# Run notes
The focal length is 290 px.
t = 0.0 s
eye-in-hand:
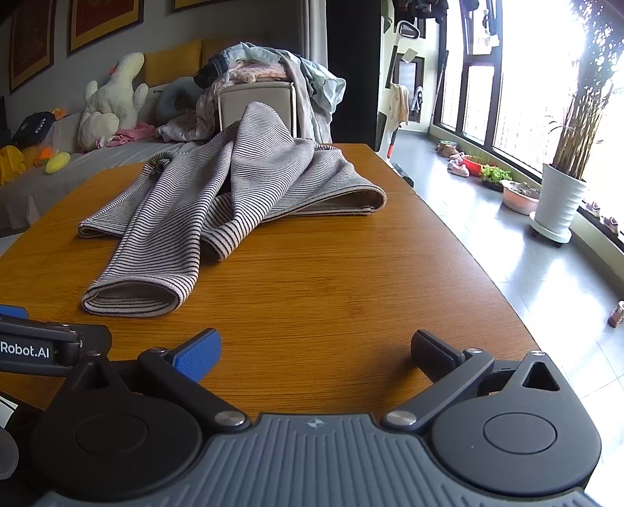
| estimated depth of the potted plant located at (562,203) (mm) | 1144 |
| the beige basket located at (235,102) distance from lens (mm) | 785 |
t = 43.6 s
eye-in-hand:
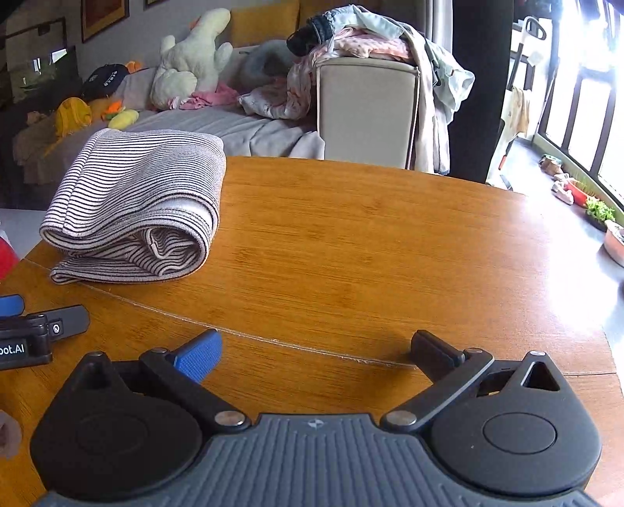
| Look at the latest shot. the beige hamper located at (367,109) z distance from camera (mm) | 609 |
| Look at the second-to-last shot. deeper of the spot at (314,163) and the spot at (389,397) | spot at (314,163) |
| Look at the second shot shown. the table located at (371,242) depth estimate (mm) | 225 |
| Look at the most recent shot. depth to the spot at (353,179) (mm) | 311 |
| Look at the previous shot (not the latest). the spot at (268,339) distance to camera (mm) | 162 |
